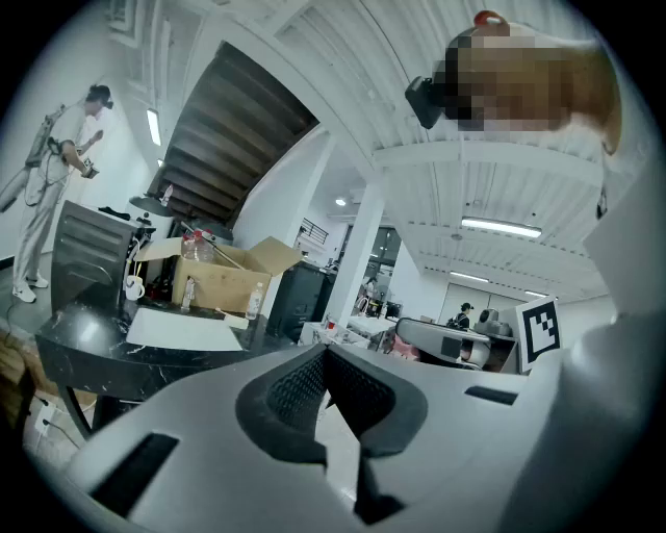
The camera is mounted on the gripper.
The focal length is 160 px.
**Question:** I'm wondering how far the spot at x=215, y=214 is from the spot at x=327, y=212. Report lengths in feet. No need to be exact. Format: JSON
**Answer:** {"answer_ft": 15}

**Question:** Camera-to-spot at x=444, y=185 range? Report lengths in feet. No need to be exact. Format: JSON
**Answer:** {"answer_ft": 6}

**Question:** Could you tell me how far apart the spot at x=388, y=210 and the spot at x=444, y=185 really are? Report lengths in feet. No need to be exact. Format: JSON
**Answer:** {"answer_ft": 3}

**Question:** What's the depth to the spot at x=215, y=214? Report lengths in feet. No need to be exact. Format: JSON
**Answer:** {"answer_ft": 7}

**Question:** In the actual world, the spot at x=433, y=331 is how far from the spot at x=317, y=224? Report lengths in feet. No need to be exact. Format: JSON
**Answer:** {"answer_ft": 20}

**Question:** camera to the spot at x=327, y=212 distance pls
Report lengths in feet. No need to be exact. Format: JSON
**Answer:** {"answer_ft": 20}

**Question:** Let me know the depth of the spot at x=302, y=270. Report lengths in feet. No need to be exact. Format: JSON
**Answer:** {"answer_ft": 5}

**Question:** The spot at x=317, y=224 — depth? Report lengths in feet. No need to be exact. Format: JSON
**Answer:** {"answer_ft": 19}

